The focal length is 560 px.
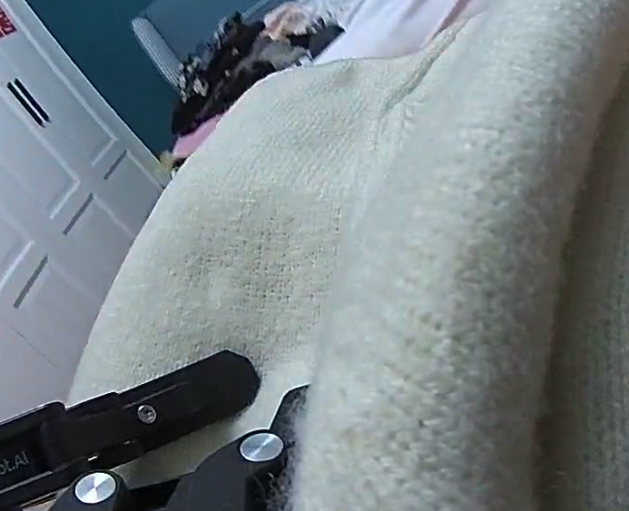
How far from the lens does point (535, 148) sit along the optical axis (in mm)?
69

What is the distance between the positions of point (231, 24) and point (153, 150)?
1.080 metres

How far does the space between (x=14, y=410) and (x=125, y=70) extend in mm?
1467

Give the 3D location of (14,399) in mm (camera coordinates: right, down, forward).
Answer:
(-882, 418, 1416)

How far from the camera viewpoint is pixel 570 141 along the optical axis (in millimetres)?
70

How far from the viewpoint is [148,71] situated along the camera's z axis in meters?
2.232

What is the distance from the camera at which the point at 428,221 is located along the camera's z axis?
71 millimetres

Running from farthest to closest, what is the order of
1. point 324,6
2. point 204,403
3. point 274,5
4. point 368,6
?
point 274,5
point 324,6
point 368,6
point 204,403

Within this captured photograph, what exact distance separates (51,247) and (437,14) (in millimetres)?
1466

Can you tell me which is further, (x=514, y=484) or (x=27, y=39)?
(x=27, y=39)

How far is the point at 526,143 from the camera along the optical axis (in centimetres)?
6.9

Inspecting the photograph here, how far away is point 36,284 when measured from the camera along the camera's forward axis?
1.691 meters

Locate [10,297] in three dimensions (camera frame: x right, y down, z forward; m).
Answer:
(-0.963, 0.147, 1.576)

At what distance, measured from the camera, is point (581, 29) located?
7.4 cm

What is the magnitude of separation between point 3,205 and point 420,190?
195.9cm

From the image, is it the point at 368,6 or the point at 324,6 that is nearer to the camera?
the point at 368,6

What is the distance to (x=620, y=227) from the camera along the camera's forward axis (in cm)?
7.4

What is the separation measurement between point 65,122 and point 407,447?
239.9 cm

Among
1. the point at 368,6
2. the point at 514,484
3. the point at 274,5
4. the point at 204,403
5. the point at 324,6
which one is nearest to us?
the point at 514,484

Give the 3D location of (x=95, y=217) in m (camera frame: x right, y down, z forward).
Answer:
(-0.863, -0.128, 2.081)

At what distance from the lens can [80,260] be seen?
75.02 inches

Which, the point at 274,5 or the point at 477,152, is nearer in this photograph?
the point at 477,152

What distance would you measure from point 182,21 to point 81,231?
86.9 cm
